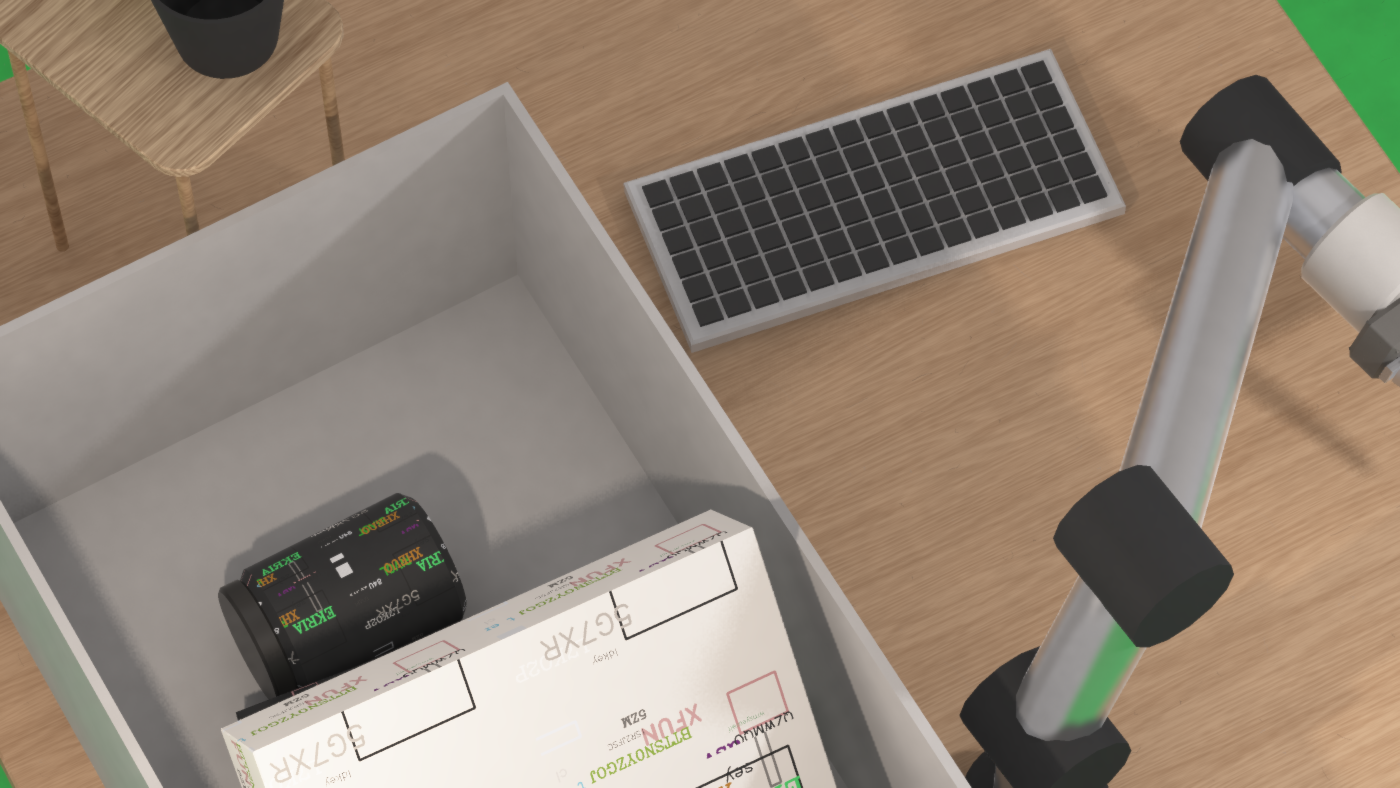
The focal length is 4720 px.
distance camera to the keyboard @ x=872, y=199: 3.07 metres.
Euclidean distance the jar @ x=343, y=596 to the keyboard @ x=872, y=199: 0.47 metres.
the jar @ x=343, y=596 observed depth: 2.86 metres.
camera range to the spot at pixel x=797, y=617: 2.81 metres.
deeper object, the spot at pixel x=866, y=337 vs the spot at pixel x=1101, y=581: The spot at pixel x=866, y=337.
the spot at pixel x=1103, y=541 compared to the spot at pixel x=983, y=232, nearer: The spot at pixel x=1103, y=541.
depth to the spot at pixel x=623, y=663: 2.67 metres.
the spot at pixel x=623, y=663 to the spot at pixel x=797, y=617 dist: 0.17 metres.
